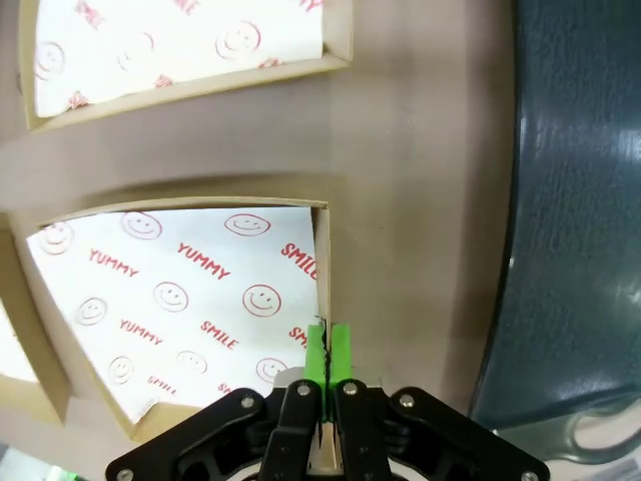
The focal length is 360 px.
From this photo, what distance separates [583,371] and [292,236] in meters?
0.196

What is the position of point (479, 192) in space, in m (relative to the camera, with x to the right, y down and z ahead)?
(0.067, -0.024, 0.144)

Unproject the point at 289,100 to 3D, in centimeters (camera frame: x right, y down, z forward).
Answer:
(-1.2, -5.8, 13.4)

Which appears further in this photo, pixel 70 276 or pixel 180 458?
pixel 70 276

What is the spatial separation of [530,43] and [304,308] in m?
0.148

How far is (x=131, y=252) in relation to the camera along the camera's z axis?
137mm

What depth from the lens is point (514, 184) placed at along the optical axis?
0.451 ft

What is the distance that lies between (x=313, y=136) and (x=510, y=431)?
0.213 m

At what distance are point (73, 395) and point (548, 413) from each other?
338 millimetres

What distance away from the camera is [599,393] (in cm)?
18.4

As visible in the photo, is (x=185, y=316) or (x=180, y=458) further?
(x=185, y=316)

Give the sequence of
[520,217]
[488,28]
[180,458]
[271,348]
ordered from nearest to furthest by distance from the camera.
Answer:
1. [180,458]
2. [488,28]
3. [520,217]
4. [271,348]

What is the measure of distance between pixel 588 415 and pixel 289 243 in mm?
244

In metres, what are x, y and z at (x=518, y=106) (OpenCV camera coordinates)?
(0.080, -0.058, 0.125)

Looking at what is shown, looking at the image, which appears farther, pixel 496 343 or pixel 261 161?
pixel 496 343

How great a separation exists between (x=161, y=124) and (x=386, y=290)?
0.406 feet

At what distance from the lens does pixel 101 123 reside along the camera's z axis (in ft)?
0.453

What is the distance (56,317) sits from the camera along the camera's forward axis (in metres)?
0.183

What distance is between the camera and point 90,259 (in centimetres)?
13.5

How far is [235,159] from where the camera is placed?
14.4cm

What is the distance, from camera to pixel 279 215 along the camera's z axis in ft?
0.437

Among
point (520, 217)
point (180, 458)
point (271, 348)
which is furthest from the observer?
point (271, 348)

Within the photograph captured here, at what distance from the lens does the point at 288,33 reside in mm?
120
